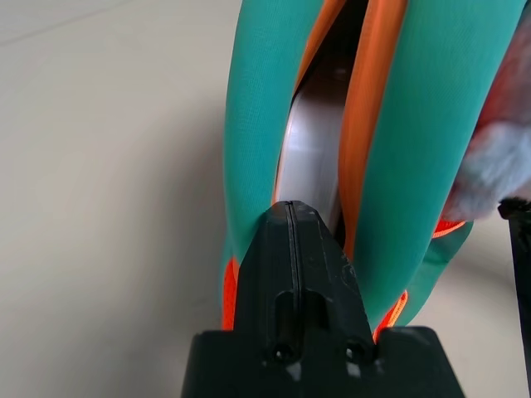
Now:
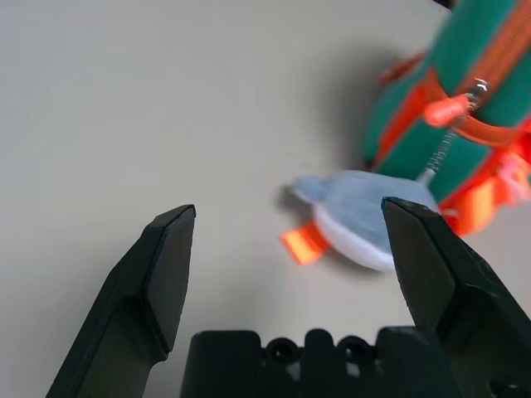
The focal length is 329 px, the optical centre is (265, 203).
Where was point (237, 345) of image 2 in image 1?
on the gripper
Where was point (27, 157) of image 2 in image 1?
out of view
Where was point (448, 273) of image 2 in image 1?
on the gripper
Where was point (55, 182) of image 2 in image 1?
out of view
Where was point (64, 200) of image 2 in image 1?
out of view
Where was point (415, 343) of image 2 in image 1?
on the gripper
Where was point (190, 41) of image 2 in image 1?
out of view
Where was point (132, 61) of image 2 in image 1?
out of view
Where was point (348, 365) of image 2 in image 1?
on the gripper
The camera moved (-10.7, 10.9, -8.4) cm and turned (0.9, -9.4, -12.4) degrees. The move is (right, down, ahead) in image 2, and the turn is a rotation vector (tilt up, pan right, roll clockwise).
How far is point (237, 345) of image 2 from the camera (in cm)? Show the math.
In image 1: it moves with the camera, so can't triangulate
Estimated depth ≈ 6.5 cm
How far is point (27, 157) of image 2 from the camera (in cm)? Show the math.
In image 1: out of view, so can't triangulate
Estimated depth ≈ 20.0 cm
